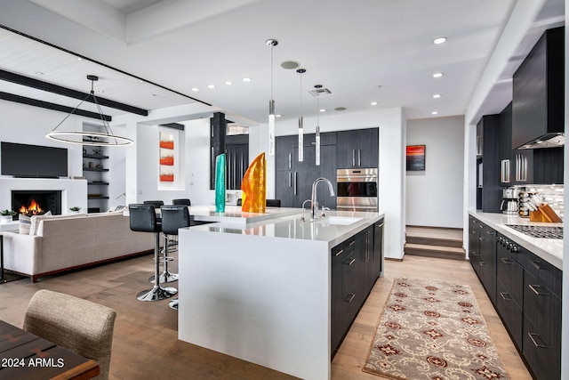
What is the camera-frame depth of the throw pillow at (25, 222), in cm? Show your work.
Edge pixels: (25, 215), (25, 234)
Real size parallel to the image plane: about 25.3 cm
Size in pixels = 234 - 215 = 19 px
Focal length: about 310 px
Depth = focal length * real size / size in pixels = 310 * 25.3 / 19 = 412.8 cm
